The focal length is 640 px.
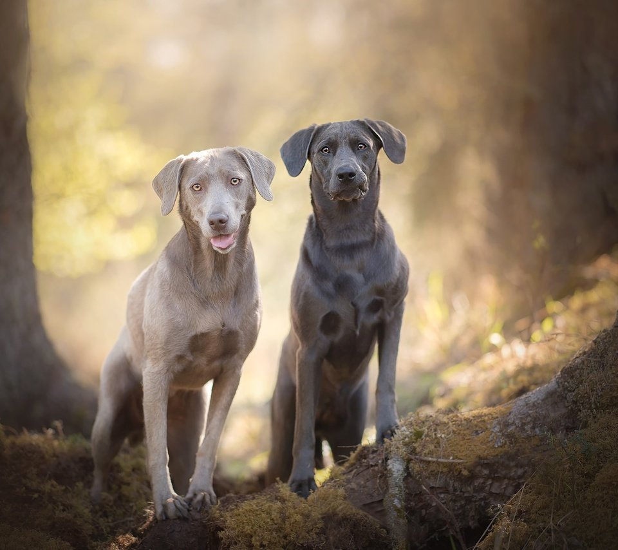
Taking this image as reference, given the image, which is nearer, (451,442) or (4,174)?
(451,442)

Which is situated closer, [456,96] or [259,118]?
[456,96]

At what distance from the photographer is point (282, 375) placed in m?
5.07

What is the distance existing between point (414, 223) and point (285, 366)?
5299 millimetres

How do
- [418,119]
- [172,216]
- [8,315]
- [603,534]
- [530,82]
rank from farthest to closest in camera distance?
[172,216] → [418,119] → [530,82] → [8,315] → [603,534]

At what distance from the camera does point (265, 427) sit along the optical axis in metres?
8.97

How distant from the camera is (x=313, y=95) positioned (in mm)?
11961

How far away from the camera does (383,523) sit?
11.7 ft

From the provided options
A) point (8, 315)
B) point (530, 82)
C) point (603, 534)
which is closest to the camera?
point (603, 534)

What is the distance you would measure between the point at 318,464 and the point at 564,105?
5.25 m

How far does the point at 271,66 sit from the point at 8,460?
41.5 feet

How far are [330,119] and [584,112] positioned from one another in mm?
4766

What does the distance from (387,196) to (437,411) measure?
6.78m

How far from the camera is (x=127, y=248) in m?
12.9

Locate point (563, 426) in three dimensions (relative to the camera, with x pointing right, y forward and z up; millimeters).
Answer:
(1422, 3588, -847)

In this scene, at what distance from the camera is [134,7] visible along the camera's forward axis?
1616 centimetres

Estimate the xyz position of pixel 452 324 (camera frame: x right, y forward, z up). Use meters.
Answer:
(1.85, 8.31, -0.65)

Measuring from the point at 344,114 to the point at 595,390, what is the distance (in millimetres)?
8278

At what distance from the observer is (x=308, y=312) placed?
4.36m

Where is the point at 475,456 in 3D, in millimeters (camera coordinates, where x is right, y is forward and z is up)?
(931, 3594, -1017)

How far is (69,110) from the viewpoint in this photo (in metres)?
11.5

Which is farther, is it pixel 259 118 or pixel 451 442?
pixel 259 118

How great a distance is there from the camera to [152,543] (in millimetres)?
3623
